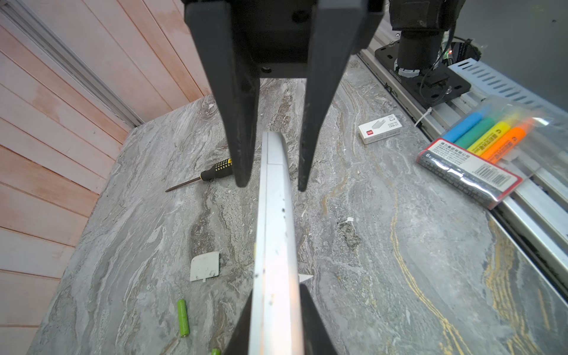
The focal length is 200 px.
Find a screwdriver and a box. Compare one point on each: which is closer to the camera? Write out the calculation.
Screwdriver: at (211, 172), depth ≈ 38.3 cm
Box: at (380, 128), depth ≈ 31.5 cm
Depths: 31.5 < 38.3
Closer to the camera: box
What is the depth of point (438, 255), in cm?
21.9
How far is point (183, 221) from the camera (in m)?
0.367
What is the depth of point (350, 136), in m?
0.344
